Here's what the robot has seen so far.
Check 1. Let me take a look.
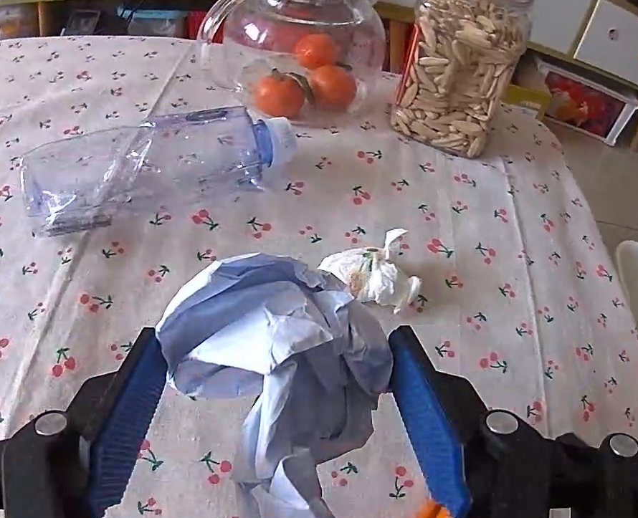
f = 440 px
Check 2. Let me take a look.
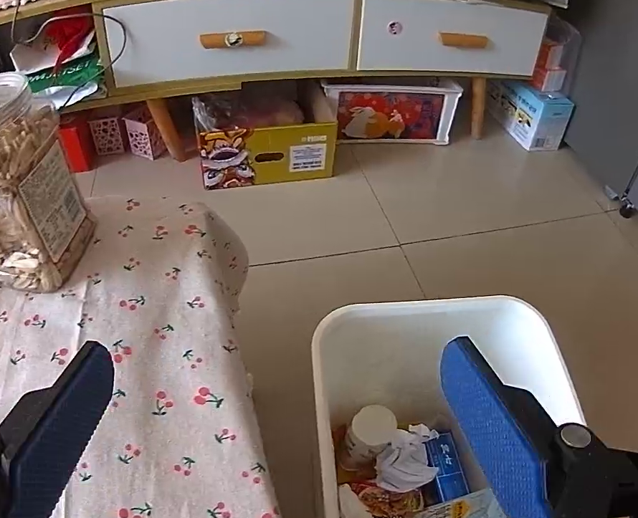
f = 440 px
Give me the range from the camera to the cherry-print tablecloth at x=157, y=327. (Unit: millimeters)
About 295 millimeters.

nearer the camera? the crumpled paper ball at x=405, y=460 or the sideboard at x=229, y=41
The crumpled paper ball.

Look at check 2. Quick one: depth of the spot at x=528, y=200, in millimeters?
About 953 millimeters.

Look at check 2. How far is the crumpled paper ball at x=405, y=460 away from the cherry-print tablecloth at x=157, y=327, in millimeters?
About 330 millimeters.

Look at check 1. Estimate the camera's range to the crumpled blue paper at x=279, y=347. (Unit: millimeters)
About 97 millimeters.

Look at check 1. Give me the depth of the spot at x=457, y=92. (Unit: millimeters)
About 322 millimeters.

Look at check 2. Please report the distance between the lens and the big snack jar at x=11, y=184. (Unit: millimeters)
About 232 millimeters.

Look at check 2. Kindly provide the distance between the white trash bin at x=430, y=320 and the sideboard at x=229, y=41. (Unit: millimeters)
About 631 millimeters.

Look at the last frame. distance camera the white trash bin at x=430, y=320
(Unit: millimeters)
About 398 millimeters.

